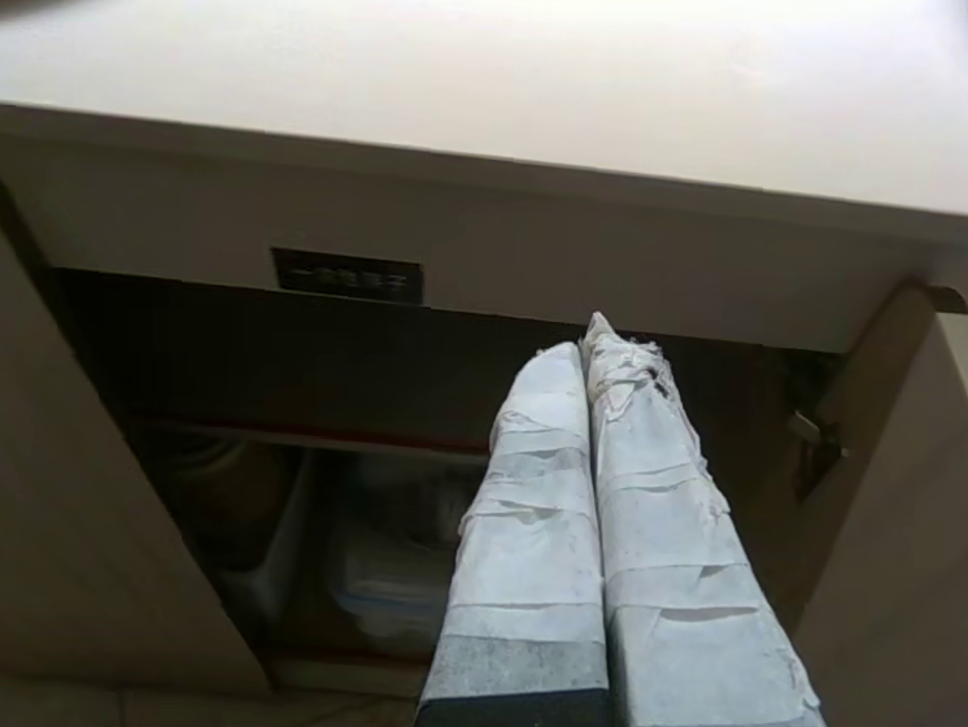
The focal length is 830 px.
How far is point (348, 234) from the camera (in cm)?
35.6
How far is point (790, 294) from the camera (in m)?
0.374
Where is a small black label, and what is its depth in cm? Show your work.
Pixel: (332, 274)
Opposite edges: (276, 268), (423, 284)
Apparent span = sqrt((423 - 276)^2 + (284 - 268)^2) = 148 px
Real span ≈ 6.8 cm
Distance = focal length * real span / apparent span = 830 * 6.8 / 148 = 38.1 cm
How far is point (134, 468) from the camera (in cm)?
52.5
